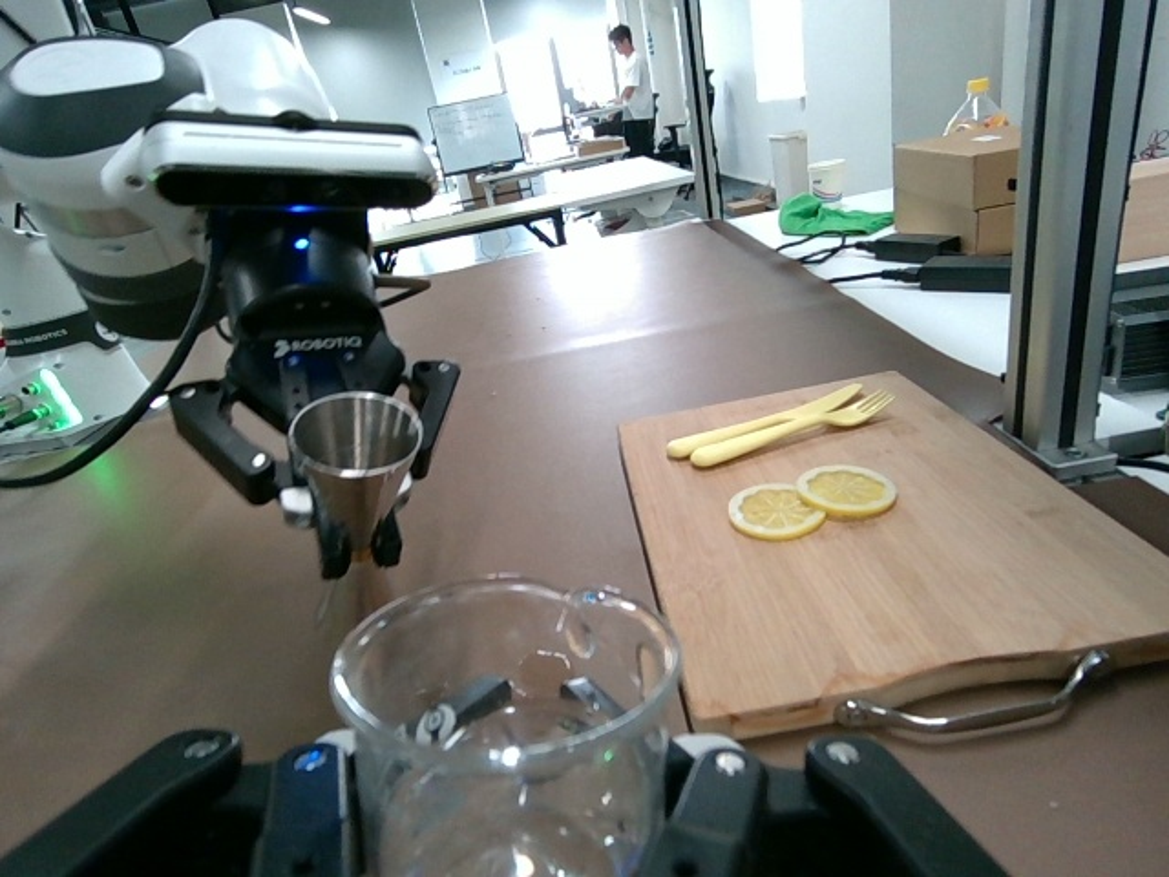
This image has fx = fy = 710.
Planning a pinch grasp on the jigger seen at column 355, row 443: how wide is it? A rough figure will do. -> Close to 4 centimeters.
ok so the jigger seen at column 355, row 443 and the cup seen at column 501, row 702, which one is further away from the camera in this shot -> That's the jigger.
